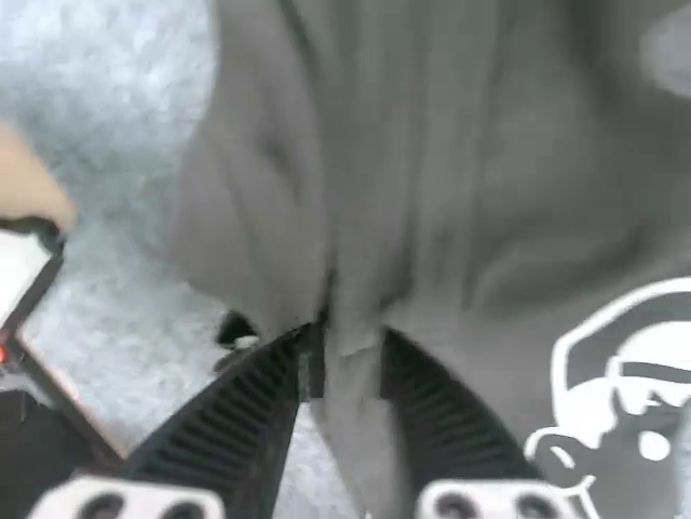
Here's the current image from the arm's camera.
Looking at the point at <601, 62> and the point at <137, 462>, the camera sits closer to the point at <137, 462>.
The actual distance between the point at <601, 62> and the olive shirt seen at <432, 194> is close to five centimetres.
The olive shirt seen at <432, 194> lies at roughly fourteen centimetres from the camera.
